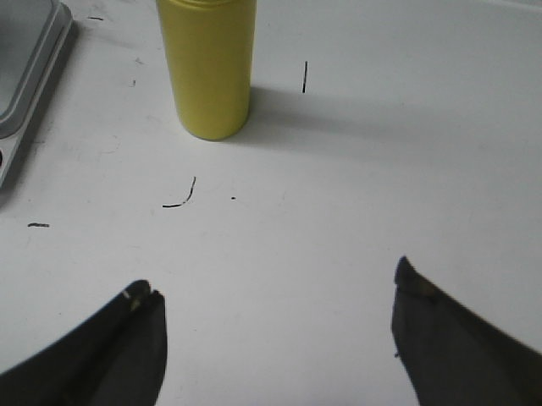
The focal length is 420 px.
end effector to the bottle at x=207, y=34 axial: 6.8in
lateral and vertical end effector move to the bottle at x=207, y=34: left by 1.6in and up by 2.8in
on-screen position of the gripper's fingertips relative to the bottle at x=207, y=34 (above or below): below
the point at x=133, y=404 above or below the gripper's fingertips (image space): below
